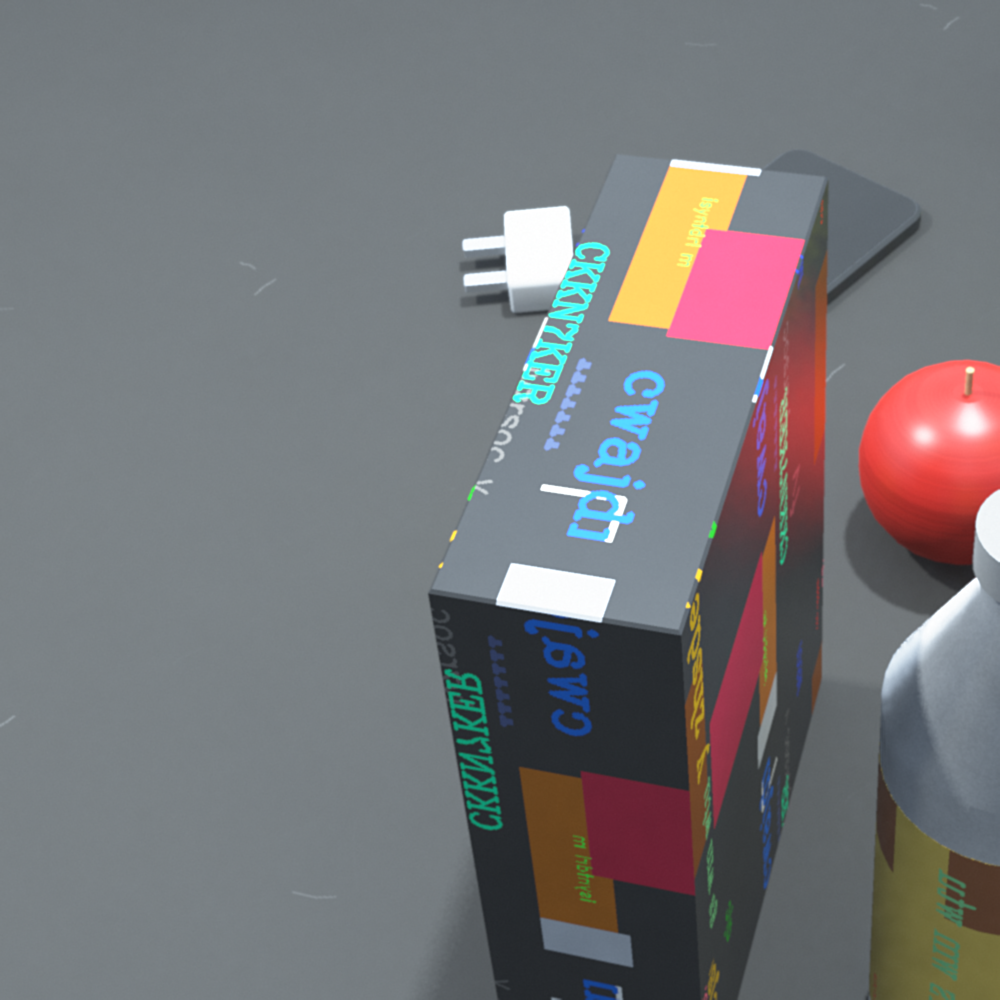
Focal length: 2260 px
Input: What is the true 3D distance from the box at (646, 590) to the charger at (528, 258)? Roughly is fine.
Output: Looks like 0.40 meters.
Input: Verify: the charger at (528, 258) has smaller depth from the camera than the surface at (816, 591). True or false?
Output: false
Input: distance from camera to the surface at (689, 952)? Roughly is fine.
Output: The surface at (689, 952) sits about 0.59 meters away.
